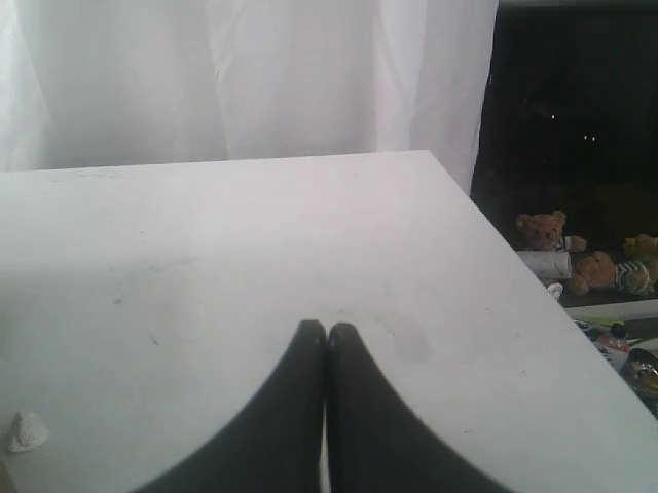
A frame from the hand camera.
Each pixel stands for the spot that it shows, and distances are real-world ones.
The vector from the spot at pixel <494, 454> to the spot at pixel <631, 49> has a length of 175 centimetres.
The distance between the lens and the spot at pixel <494, 454> is 31 centimetres.
A string stretched from the spot at pixel <128, 466> to the spot at pixel <59, 420> would measure 7 centimetres.
Between the spot at pixel <631, 49> and the spot at pixel <59, 420>, the greater distance from the camera belongs to the spot at pixel <631, 49>.
Of the spot at pixel <128, 466> and the spot at pixel <393, 116>, the one in front from the camera's view is the spot at pixel <128, 466>.
